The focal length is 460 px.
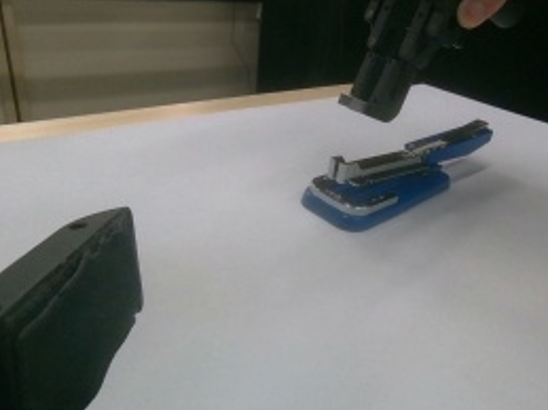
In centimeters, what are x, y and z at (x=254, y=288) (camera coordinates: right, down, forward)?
(-1.0, 4.5, 25.0)

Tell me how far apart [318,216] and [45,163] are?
8.08 inches

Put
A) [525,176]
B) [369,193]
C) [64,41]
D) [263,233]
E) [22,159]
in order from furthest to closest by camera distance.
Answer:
1. [64,41]
2. [525,176]
3. [22,159]
4. [369,193]
5. [263,233]

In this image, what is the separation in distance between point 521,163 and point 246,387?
390 millimetres

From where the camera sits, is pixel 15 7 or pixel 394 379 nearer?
pixel 394 379

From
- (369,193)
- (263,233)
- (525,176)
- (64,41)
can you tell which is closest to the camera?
(263,233)

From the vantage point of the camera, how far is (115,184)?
13.16 inches

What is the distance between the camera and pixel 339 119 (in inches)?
19.83

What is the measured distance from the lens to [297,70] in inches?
59.92

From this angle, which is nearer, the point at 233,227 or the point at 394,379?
the point at 394,379

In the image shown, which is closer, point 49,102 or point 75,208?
point 75,208

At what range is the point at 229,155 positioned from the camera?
39.8 centimetres

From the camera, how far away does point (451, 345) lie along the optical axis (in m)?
0.223

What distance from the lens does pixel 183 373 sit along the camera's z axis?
0.653 ft

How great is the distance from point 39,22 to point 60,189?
1305 millimetres

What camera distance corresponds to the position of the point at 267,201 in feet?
1.096

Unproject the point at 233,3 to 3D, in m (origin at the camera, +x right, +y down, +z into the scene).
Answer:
(-0.147, -0.755, 1.711)

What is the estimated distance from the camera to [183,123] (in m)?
0.449

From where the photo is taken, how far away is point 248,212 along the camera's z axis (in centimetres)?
32.0

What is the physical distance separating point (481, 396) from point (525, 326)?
0.064 m

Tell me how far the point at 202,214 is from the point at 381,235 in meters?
0.121

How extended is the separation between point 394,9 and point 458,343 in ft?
0.702

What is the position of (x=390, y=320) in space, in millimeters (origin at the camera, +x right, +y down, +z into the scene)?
(61, 60, 236)
